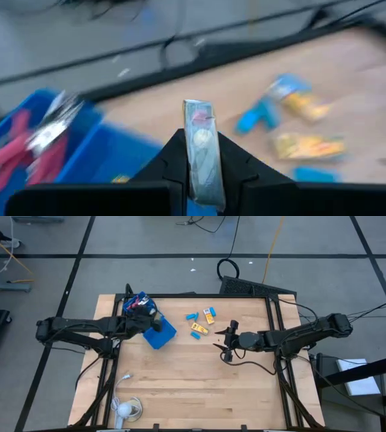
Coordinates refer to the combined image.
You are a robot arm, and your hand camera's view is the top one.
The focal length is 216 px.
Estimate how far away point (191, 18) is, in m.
2.146
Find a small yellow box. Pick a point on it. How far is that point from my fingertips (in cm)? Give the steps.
Where the fingertips would meet: pixel (195, 136), depth ≈ 11.0 cm
Small yellow box: pixel (309, 146), depth ≈ 32.3 cm
Forward = object depth - fingertip depth = 32.3 - 11.0 = 21.3 cm
Right of the fingertips ≈ 19.4 cm
Down from the fingertips ≈ 5.4 cm
Total distance = √(forward² + right² + down²) = √(21.3² + 19.4² + 5.4²) = 29.3 cm
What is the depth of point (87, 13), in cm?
209.9
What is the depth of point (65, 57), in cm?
168.6
